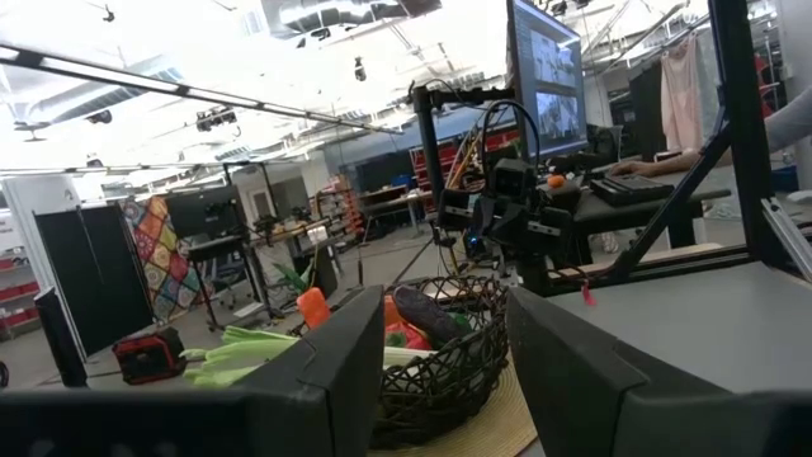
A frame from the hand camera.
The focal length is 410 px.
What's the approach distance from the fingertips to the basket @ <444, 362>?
Still 22.3 cm.

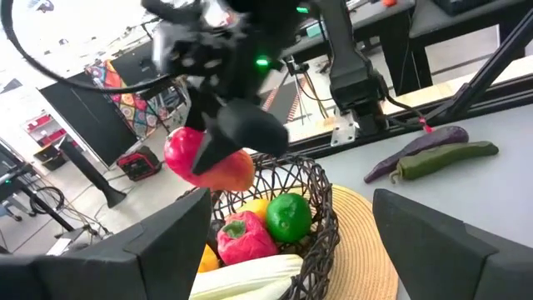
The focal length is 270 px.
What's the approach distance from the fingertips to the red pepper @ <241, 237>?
Still 18.9 cm.

